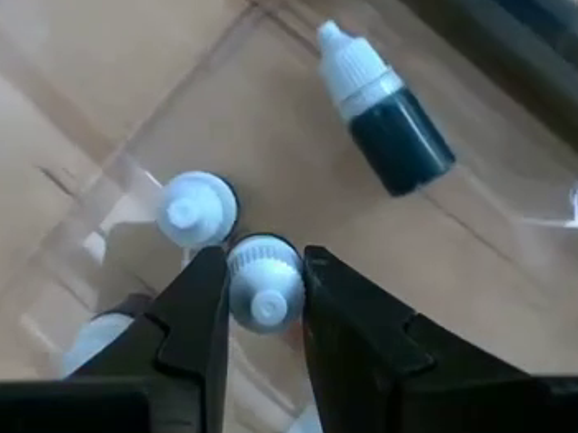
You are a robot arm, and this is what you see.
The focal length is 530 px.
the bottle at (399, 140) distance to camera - 13 centimeters
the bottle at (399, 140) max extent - 5 centimeters
